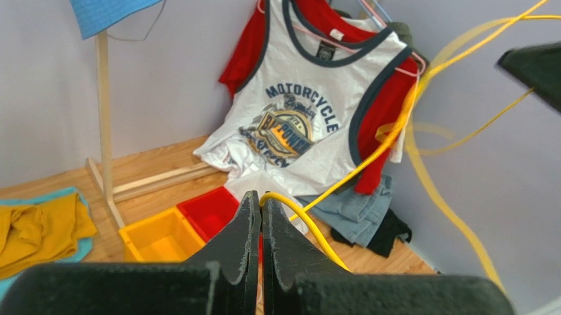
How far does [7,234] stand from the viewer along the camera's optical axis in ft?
1.80

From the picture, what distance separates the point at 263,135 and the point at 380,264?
41.4 cm

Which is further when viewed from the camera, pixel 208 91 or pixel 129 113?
pixel 208 91

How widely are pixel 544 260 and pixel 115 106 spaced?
96.2cm

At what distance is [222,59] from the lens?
86.3 cm

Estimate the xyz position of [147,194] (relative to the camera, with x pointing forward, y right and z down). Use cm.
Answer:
(78.6, -30.9, 8.7)

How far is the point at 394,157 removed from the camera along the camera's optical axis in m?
0.81

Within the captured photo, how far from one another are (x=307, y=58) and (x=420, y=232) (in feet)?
1.74

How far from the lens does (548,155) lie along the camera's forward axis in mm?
668

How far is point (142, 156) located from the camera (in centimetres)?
87.1

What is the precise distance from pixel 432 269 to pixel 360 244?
0.639 feet

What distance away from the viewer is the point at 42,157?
710 millimetres

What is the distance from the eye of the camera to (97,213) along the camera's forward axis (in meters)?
0.71

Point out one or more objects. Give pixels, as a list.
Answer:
- yellow cable [317, 234]

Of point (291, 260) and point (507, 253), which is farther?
point (507, 253)

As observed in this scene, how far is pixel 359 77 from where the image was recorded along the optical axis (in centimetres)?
74.3

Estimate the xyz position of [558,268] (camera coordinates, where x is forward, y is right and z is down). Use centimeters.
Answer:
(71.0, 55.5, 22.3)

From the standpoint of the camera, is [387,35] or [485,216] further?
[485,216]
